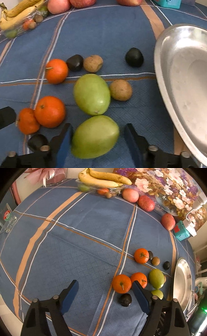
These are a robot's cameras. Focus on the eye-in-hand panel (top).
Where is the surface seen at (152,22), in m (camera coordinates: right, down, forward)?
(0.097, -0.123, 0.195)

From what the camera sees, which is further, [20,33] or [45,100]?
[20,33]

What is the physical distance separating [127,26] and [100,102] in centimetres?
16.3

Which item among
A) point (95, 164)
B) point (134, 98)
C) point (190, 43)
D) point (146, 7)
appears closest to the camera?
point (95, 164)

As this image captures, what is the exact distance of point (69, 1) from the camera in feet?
0.913

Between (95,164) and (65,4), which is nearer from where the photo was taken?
(95,164)

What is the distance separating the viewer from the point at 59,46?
8.26 inches

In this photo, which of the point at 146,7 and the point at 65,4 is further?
the point at 65,4

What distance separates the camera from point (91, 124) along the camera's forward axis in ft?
0.327

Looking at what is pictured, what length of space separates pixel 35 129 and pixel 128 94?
12.4 cm

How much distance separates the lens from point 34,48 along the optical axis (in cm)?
22.8

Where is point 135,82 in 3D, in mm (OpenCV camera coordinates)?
(42, -3, 149)

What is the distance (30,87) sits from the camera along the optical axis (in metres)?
0.175

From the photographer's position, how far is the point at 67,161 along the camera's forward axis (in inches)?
4.37

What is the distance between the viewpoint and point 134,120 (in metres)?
0.126

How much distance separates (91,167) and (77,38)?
8.44 inches

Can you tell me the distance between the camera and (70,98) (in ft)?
0.500

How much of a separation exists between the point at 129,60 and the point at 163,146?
117 mm

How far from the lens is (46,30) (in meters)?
0.257

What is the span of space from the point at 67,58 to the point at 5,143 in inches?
7.48

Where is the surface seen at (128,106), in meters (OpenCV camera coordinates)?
(0.030, 0.026, 0.136)

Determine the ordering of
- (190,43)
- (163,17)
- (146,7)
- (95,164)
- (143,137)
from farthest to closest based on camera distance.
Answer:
1. (146,7)
2. (163,17)
3. (190,43)
4. (95,164)
5. (143,137)

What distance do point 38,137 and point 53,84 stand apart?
0.273 feet
